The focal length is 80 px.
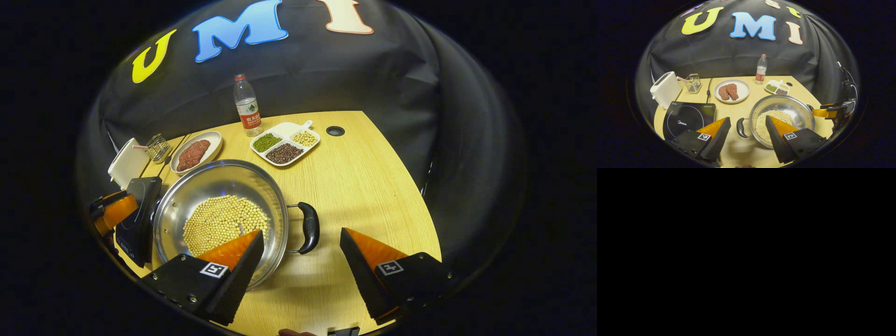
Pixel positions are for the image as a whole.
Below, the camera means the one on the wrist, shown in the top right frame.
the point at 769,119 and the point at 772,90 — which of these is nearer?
the point at 769,119

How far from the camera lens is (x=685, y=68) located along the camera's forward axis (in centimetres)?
46.4

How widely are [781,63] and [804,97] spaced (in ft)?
1.219

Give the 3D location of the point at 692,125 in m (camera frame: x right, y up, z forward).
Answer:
(-0.198, -0.172, 0.182)

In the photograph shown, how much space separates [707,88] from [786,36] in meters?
0.760

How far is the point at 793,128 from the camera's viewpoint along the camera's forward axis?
78 mm

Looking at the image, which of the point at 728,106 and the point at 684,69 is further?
the point at 684,69

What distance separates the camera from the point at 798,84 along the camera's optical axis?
0.533m

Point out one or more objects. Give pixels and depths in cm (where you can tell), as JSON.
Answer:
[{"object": "wire basket", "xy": [693, 83]}, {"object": "water bottle", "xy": [761, 70]}, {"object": "white toaster", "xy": [665, 90]}, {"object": "black induction cooktop", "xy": [688, 118], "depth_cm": 20.0}, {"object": "power cable", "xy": [708, 90]}, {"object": "steel pot", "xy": [784, 105], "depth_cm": 31.0}]

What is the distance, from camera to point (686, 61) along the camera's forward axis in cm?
42.8

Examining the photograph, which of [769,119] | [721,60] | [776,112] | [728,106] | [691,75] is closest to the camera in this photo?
[769,119]

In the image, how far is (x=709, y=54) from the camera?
458 mm

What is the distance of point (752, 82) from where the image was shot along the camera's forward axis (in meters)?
0.545

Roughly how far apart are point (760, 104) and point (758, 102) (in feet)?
0.043

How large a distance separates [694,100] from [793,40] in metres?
0.914

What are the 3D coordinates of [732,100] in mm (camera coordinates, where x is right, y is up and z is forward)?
(-74, -99, 378)

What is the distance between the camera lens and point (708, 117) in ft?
0.754

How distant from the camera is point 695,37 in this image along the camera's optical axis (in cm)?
33.3
